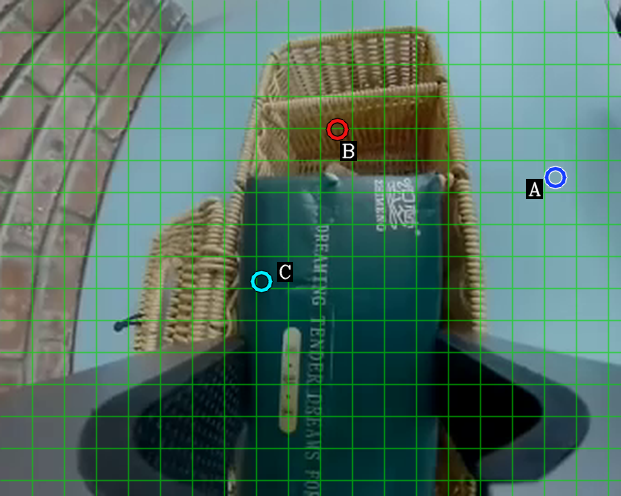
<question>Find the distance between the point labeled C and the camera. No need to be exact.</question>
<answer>about 79 mm</answer>
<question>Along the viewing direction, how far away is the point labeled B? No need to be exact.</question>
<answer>about 187 mm</answer>
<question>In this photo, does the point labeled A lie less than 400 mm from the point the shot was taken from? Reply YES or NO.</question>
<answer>YES</answer>
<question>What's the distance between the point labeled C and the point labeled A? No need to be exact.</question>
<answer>about 249 mm</answer>
